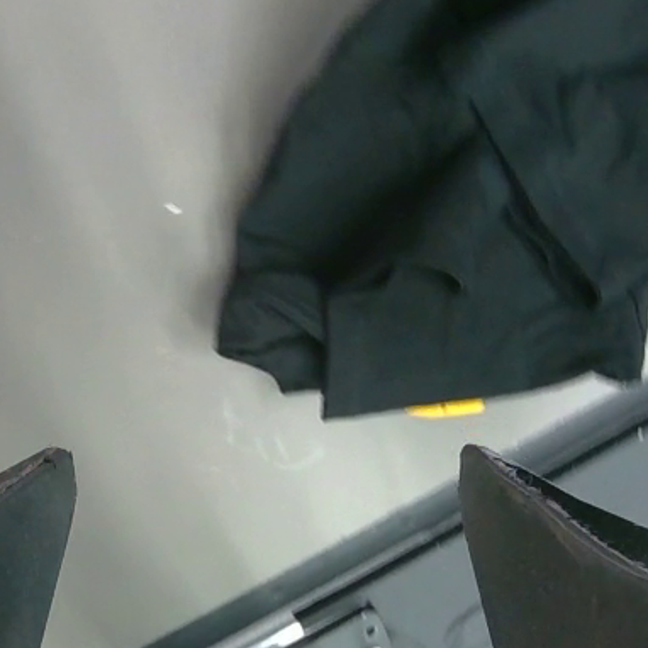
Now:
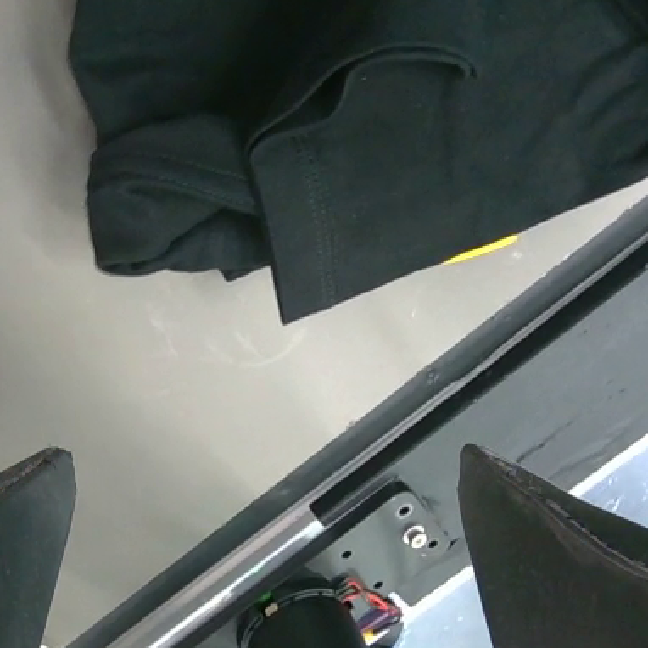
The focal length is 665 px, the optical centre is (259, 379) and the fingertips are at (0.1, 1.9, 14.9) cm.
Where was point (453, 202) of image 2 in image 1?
[444, 369]
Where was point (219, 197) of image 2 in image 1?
[304, 322]
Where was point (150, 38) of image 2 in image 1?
[283, 228]
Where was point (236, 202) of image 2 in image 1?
[313, 329]
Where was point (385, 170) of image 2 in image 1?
[405, 335]
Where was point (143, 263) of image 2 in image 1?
[245, 352]
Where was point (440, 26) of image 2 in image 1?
[452, 258]
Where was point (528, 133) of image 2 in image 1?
[495, 339]
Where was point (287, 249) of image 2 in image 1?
[337, 367]
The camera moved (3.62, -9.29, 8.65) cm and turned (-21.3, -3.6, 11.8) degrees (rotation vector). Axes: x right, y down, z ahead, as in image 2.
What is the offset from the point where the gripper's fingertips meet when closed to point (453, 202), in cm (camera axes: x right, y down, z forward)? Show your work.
In image 1: (444, 369)
Lens distortion: small
Without the rotation = (444, 369) rotated by (21.3, 3.6, -11.8) degrees = (475, 58)
Disparity in y = 58 - 202 = -144 px
Pixels from centre = 58 - 379 = -321 px
Depth = (focal length · move down - pixels from centre · move ahead) / disparity = (665 · (-9.29) - (-321) · 8.65) / (-144) = (-6177.85 - (-2776.65)) / (-144) = -3401.2 / (-144) = 23.6 cm
Right of the camera = (x - centre x) · depth / focal length = (453 - 259) · 23.6 / 665 = 6.9 cm
Down from the camera = (y - centre y) · depth / focal length = (202 - 379) · 23.6 / 665 = -6.3 cm
From the fingertips = (right, down, depth) - fingertips = (6.9, -6.3, 23.6) - (0.1, 1.9, 14.9) = (6.8, -8.2, 8.7) cm
If I closed now, would that point be between the fingertips? no
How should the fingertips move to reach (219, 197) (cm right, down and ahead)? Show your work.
In image 1: (304, 322)
Lens distortion: small
Without the rotation = (304, 322) rotated by (21.3, 3.6, -11.8) degrees = (312, 38)
Disparity in y = 38 - 197 = -159 px
Pixels from centre = 38 - 379 = -341 px
Depth = (focal length · move down - pixels from centre · move ahead) / disparity = (665 · (-9.29) - (-341) · 8.65) / (-159) = (-6177.85 - (-2949.65)) / (-159) = -3228.2 / (-159) = 20.3 cm
Right of the camera = (x - centre x) · depth / focal length = (219 - 259) · 20.3 / 665 = -1.2 cm
Down from the camera = (y - centre y) · depth / focal length = (197 - 379) · 20.3 / 665 = -5.6 cm
From the fingertips = (right, down, depth) - fingertips = (-1.2, -5.6, 20.3) - (0.1, 1.9, 14.9) = (-1.3, -7.5, 5.4) cm
If I closed now, would that point be between the fingertips? no
